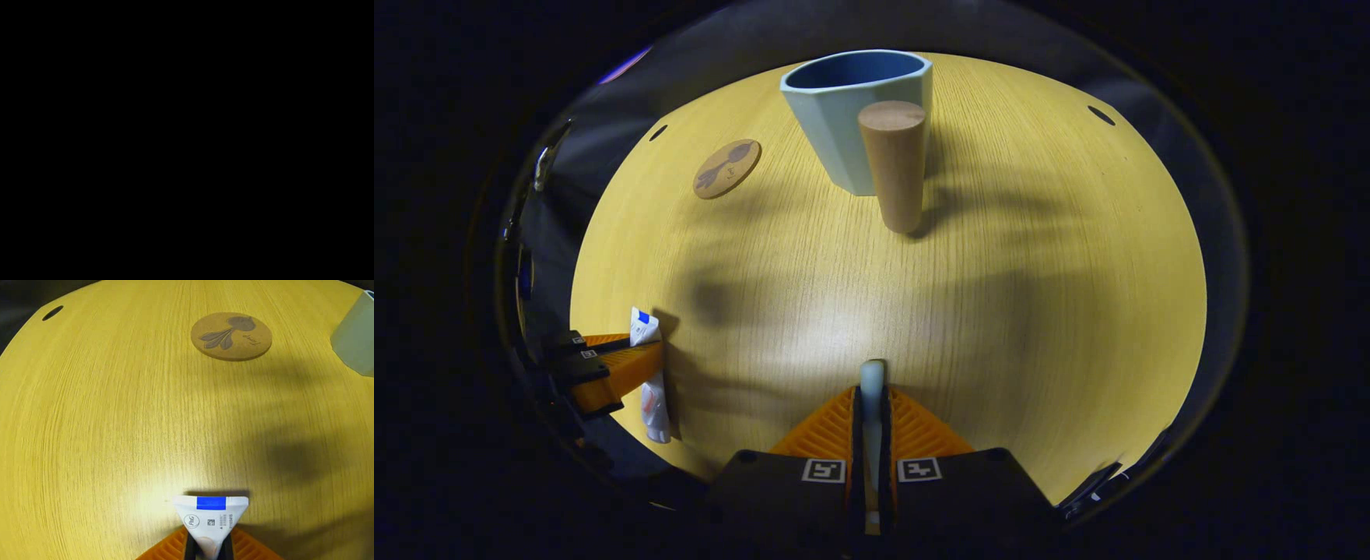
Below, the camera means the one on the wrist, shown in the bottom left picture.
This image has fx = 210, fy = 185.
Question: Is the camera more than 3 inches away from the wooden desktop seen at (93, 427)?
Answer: yes

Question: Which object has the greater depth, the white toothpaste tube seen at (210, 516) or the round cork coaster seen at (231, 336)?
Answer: the round cork coaster

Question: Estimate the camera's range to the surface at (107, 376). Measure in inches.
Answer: around 7.5 inches

